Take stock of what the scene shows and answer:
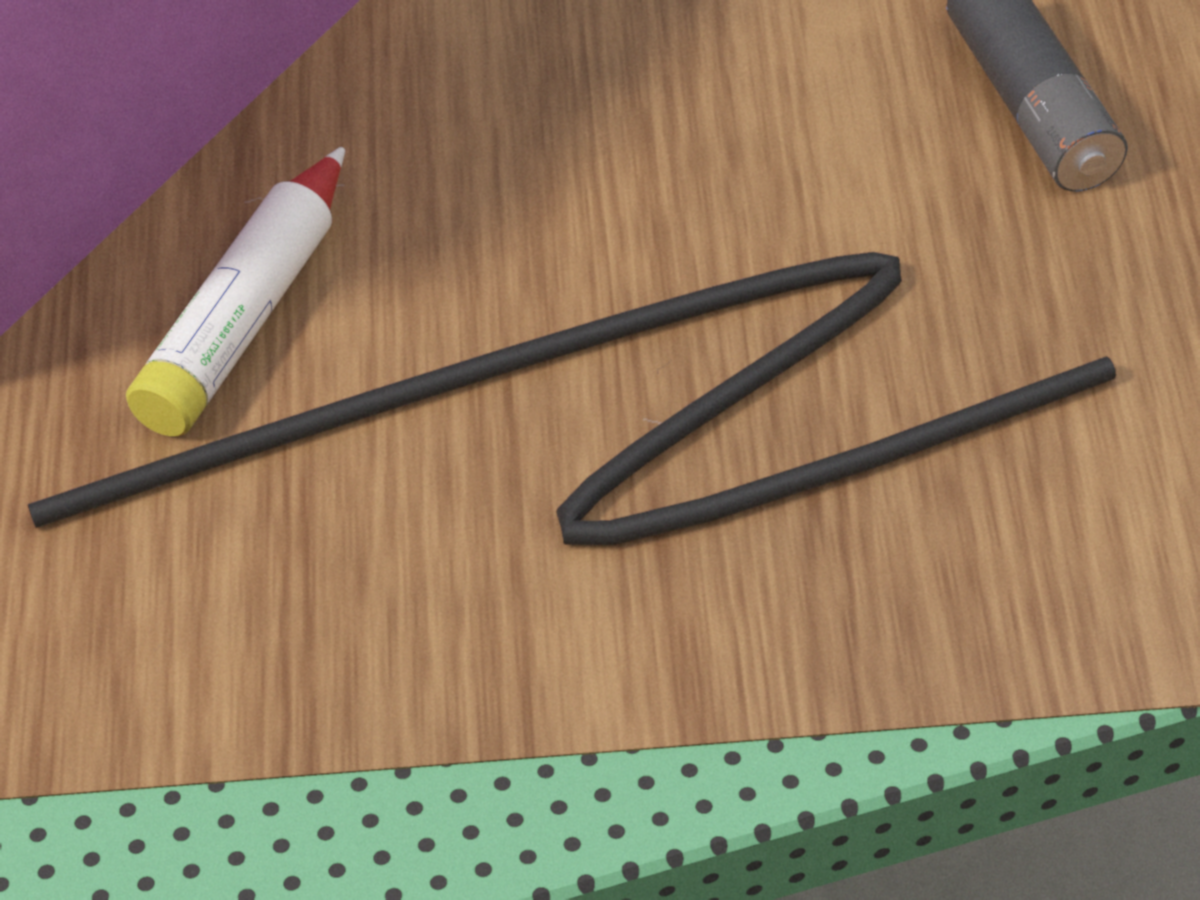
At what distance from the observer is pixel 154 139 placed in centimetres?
78.2

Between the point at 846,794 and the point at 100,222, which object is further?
the point at 100,222

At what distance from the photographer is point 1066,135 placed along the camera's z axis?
0.765m

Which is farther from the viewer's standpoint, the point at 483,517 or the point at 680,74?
the point at 680,74

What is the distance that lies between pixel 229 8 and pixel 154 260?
0.231ft

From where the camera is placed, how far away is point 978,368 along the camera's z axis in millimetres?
740

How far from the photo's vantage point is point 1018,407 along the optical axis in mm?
725

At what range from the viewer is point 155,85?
772 millimetres

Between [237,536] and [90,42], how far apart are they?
0.430 ft

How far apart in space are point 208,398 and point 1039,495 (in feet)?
0.669

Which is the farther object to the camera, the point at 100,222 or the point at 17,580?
the point at 100,222

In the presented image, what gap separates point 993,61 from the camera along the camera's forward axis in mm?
791

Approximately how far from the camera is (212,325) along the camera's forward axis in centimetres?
73.6

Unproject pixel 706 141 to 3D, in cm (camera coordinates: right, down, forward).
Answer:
(2.8, -8.2, 79.6)

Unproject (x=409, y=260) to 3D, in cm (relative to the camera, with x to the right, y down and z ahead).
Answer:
(-4.9, -4.9, 77.2)

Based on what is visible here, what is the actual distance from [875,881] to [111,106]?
70.8cm

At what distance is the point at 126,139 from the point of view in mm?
771
